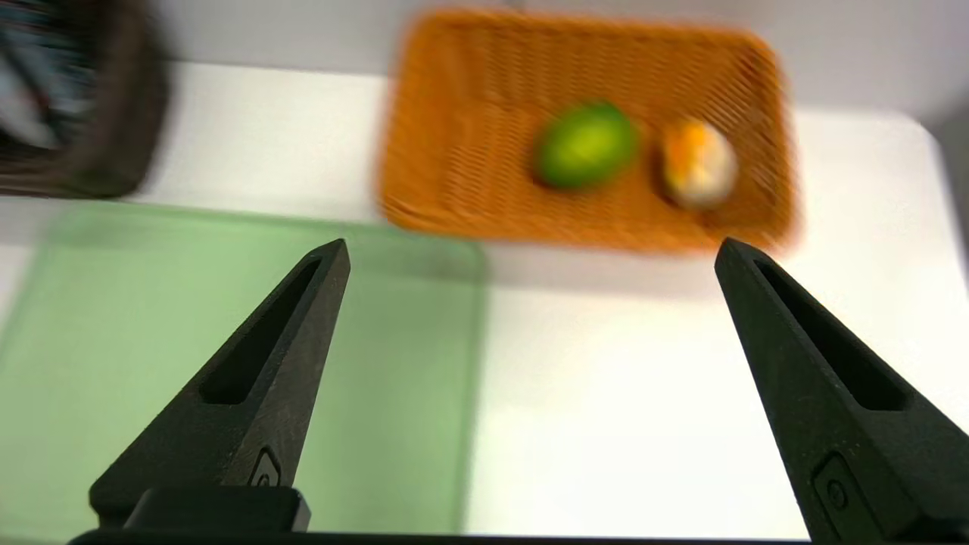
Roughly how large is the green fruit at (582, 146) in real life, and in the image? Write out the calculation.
True span ≈ 8.0 cm
Edge pixels: (536, 167), (632, 126)
Span in pixels = sqrt((632 - 536)^2 + (167 - 126)^2) = 104 px
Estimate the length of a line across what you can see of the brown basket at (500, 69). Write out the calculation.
True span ≈ 29.0 cm
Edge pixels: (391, 116), (787, 148)
Span in pixels = sqrt((787 - 391)^2 + (148 - 116)^2) = 397 px
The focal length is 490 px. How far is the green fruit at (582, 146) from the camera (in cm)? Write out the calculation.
Distance = focal length * true span / span in pixels = 490 * 8.0 / 104 = 37.7 cm
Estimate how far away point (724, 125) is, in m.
0.419
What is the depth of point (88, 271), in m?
0.413
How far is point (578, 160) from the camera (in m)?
0.377
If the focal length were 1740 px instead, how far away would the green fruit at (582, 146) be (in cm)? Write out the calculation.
Distance = focal length * true span / span in pixels = 1740 * 8.0 / 104 = 133.8 cm
